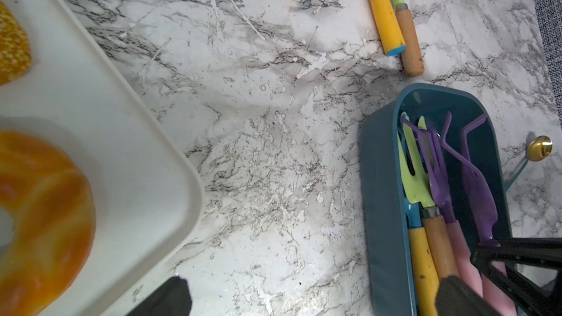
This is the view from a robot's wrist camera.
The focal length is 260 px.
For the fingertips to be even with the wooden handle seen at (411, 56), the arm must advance 268mm.
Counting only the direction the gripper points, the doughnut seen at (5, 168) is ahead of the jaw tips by 53mm.
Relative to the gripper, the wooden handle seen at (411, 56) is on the right.
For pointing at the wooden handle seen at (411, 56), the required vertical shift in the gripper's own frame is up.
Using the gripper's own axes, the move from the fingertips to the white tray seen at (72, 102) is 155mm left, 31mm up and 101mm forward.
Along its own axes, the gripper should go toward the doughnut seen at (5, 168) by 158mm left and 14mm up.
